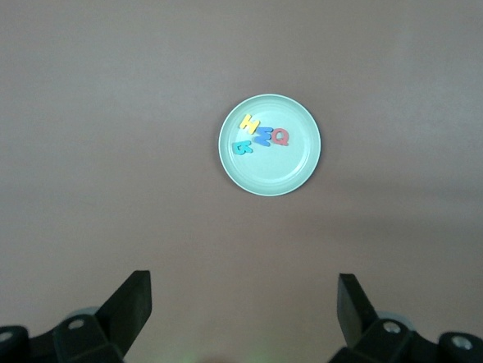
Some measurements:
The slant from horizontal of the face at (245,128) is 6°.
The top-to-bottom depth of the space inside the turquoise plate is 0.7 inches.
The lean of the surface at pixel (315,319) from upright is 90°.
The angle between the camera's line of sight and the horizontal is 80°.
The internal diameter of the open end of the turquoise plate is 7.4 inches.
